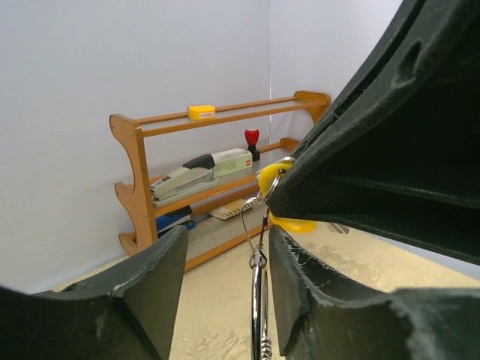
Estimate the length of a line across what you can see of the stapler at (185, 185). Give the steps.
Physical size ≈ 5.1 cm
Edges: (179, 169), (189, 195)
Apparent size = √((189 - 179)² + (195 - 169)²) = 28 px
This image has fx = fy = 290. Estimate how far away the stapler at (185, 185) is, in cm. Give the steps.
Depth = focal length × physical size / apparent size = 290 × 5.1 / 28 = 52.8 cm
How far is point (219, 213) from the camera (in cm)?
77.3
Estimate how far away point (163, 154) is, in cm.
67.0
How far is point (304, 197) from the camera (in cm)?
11.4
